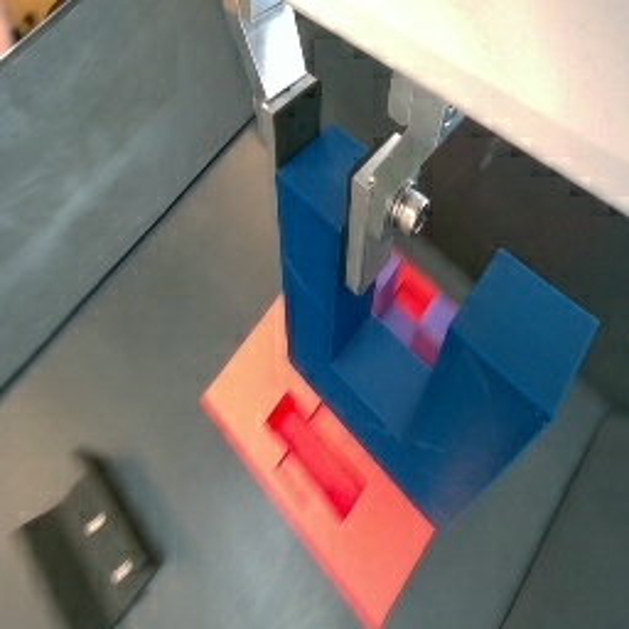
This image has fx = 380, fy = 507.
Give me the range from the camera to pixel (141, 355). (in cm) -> 47.6 cm, roughly.
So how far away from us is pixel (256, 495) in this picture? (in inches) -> The depth is 16.3 in.
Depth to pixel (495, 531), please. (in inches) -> It's roughly 15.1 in from the lens.
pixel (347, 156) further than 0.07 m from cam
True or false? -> true
